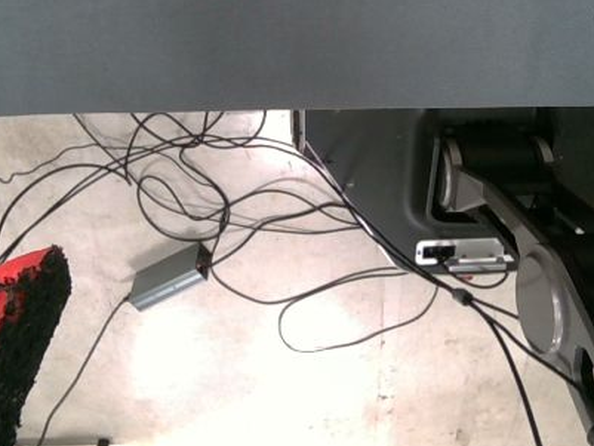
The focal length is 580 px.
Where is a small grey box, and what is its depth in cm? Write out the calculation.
Pixel: (182, 268)
Endpoints: (128, 297), (210, 256)
Size in the image = sqrt((210 - 128)**2 + (297 - 256)**2) = 92 px
Real size ~ 22.4 cm
Distance from the camera = focal length * real size / size in the image = 580 * 22.4 / 92 = 141.2 cm
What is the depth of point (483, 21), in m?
0.247
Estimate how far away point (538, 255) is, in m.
0.592
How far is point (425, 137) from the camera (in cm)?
95.0
